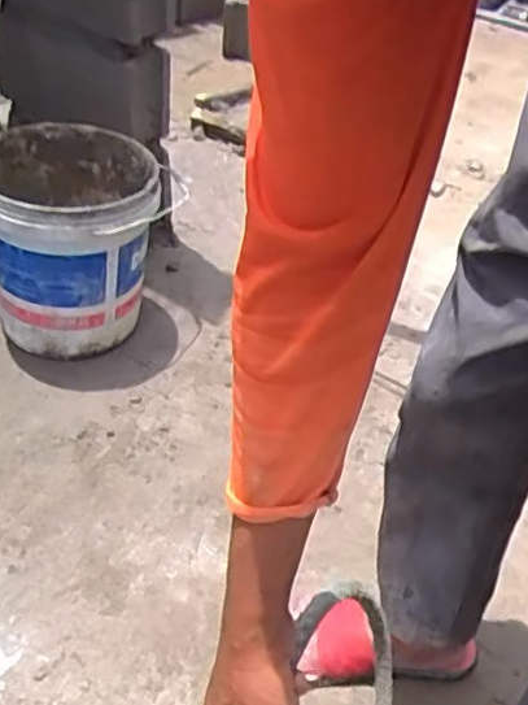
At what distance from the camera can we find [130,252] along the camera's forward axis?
1.300 m

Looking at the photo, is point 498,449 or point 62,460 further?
point 62,460

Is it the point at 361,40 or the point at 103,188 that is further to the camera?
the point at 103,188

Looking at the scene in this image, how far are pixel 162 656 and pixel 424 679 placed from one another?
34.2cm

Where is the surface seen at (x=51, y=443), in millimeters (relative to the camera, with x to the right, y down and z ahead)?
(-351, 150, 1226)

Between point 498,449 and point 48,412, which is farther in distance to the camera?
point 48,412

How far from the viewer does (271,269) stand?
0.393m

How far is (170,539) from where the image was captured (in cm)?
111.6

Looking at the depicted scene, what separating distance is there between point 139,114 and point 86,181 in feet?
0.642

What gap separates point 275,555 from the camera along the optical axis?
48.4 centimetres

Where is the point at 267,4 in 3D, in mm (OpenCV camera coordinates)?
(2, -150, 326)

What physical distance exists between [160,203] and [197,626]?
0.697 metres

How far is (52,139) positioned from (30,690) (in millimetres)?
914

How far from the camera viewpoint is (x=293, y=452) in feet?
1.448

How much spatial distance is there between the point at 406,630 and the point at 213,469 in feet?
1.389

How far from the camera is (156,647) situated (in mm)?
989

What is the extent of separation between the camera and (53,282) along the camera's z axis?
1262 mm

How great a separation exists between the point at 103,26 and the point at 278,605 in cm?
122.6

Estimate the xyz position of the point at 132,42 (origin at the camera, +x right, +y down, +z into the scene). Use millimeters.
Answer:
(-245, -578, 1396)

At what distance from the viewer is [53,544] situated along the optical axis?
42.52 inches

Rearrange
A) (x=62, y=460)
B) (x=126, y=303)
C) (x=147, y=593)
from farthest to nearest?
(x=126, y=303) → (x=62, y=460) → (x=147, y=593)

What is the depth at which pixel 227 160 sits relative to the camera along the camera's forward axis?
2078 mm

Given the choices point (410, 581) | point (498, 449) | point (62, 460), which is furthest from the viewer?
point (62, 460)
